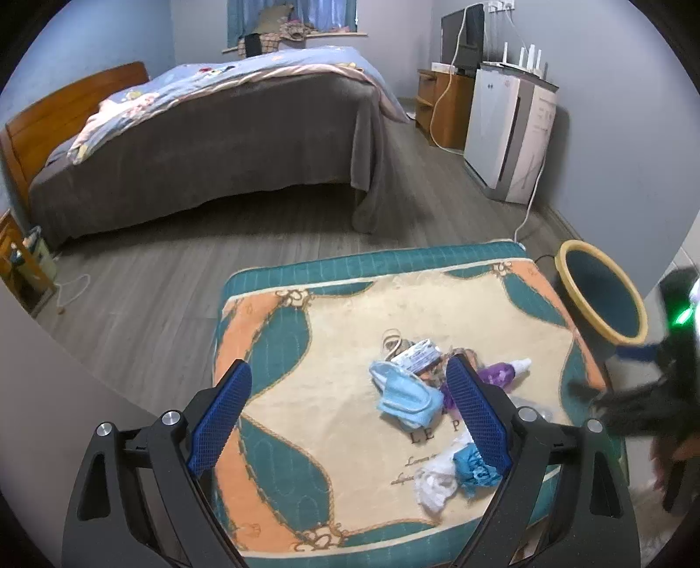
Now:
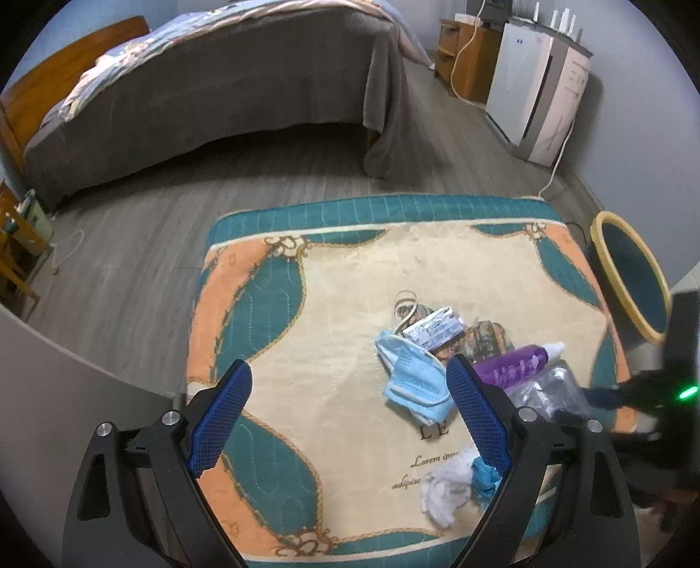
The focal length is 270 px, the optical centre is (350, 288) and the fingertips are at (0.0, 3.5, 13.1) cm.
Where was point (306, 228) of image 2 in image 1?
[309, 283]
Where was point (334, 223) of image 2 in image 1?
[331, 277]
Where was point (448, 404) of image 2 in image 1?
[429, 411]
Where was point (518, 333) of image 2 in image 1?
[488, 355]
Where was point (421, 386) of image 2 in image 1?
[406, 399]
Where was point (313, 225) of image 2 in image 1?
[314, 280]
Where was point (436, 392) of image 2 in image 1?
[419, 402]
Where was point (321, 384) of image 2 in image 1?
[326, 405]
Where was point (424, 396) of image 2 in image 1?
[410, 406]
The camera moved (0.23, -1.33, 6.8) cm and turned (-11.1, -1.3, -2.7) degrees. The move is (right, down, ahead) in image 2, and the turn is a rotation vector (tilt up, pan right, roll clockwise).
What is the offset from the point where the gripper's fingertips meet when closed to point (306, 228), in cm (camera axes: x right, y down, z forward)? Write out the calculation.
In image 1: (309, 283)
Lens distortion: small
Corrected for the turn = (309, 283) rotated by (11.1, 1.3, 2.7) degrees = (316, 228)
Parallax in x = 316 − 306 = 10 px
Pixels from centre = 316 − 350 = -34 px
Depth = (focal length × move right − pixels from centre × move ahead) / parallax = (270 × 0.23 − (-34) × 6.8) / 10 = (62.1 − (-231.2)) / 10 = 293.3 / 10 = 29.3 cm
Right of the camera ≈ -4.9 cm
Down from the camera ≈ -6.7 cm
Offset = (right, down, depth) − fingertips = (-4.9, -6.7, 29.3) − (0.0, 3.5, 13.1) = (-4.9, -10.2, 16.2) cm
Is that point where the fingertips would close? no
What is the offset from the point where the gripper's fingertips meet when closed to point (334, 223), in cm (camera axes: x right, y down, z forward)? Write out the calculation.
In image 1: (331, 277)
Lens distortion: small
Corrected for the turn = (331, 277) rotated by (11.1, 1.3, 2.7) degrees = (339, 223)
Parallax in x = 339 − 334 = 5 px, too small to triangulate
Estimated depth ≈ 30.2 cm
Right of the camera ≈ -1.8 cm
Down from the camera ≈ -7.5 cm
Offset = (right, down, depth) − fingertips = (-1.8, -7.5, 30.2) − (0.0, 3.5, 13.1) = (-1.8, -11.0, 17.1) cm
Is that point where the fingertips would close? no
